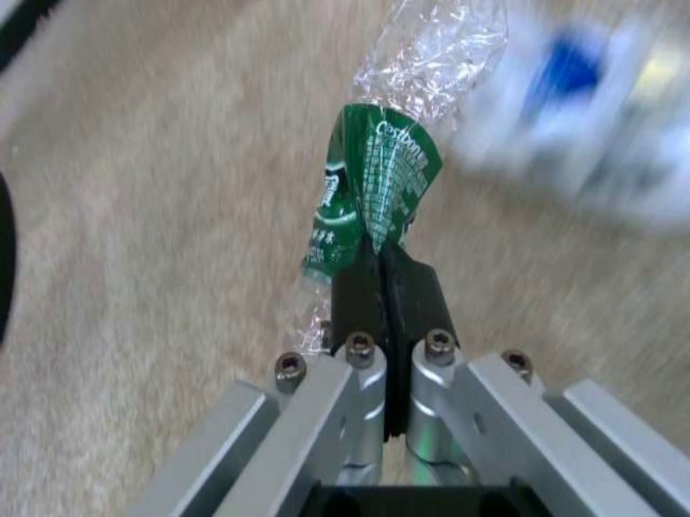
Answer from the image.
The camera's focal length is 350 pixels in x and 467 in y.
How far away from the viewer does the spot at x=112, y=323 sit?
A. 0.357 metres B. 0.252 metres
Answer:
A. 0.357 metres
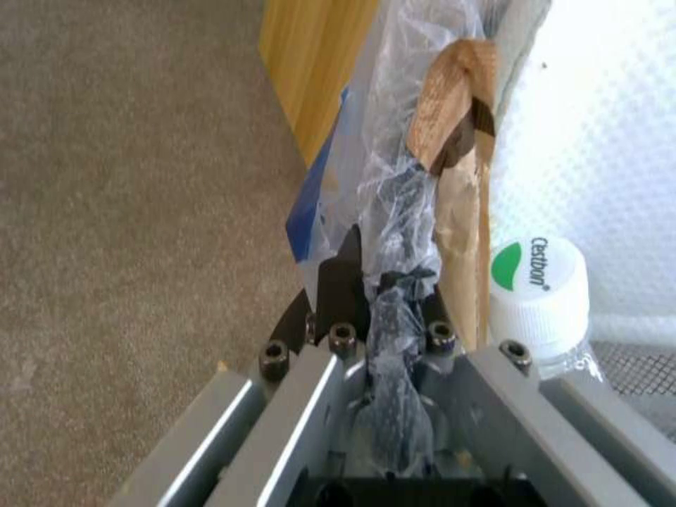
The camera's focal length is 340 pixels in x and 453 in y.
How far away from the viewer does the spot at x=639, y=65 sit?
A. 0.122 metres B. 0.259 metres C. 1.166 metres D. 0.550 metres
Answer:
A. 0.122 metres
